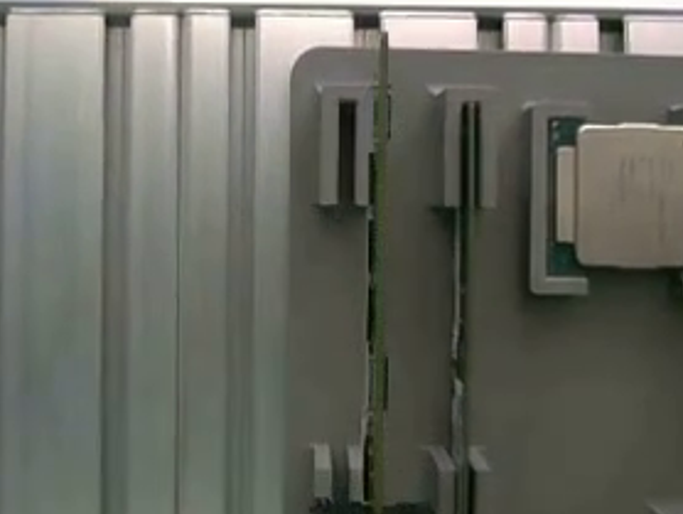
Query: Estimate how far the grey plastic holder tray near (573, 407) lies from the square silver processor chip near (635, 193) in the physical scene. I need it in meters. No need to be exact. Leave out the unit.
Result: 0.07
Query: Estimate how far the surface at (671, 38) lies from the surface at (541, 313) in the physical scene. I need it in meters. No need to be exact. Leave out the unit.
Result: 0.10
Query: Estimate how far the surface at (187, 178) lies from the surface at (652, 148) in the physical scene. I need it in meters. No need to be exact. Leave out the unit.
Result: 0.14
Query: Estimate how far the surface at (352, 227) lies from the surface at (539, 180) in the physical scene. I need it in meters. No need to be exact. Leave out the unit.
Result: 0.06
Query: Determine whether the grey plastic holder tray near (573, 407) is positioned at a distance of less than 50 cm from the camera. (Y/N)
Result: Y.
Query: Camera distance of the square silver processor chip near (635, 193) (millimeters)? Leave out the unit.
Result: 292
